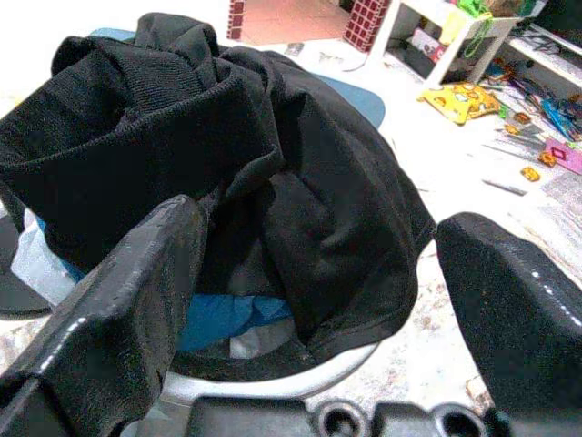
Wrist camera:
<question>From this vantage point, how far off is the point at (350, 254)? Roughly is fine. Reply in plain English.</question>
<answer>It's about 28 centimeters away.</answer>
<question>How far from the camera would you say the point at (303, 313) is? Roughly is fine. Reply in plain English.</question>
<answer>Somewhere near 28 centimeters.</answer>
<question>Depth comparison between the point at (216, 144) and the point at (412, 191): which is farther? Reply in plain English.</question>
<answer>The point at (412, 191) is the farther one.</answer>
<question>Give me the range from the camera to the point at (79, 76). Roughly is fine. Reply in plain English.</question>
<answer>About 25 centimeters.</answer>
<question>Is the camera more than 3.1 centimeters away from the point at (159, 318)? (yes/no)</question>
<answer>yes</answer>
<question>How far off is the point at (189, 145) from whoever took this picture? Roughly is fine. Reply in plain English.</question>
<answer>It's roughly 19 centimeters from the lens.</answer>
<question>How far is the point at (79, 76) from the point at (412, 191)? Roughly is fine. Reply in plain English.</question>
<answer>The distance is about 30 centimeters.</answer>
